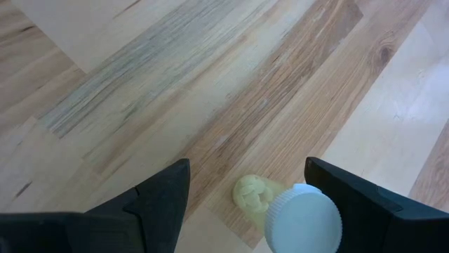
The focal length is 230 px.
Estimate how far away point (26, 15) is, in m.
0.102
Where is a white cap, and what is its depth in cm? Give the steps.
Location: (303, 221)
Opposite edges: (266, 218), (340, 218)
Size in the image = 340 - 266 = 74 px
Real size ≈ 2.4 cm
Depth = focal length × real size / size in the image = 230 × 2.4 / 74 = 7.5 cm
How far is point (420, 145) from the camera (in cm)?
19.4
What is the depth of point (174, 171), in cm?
8.8
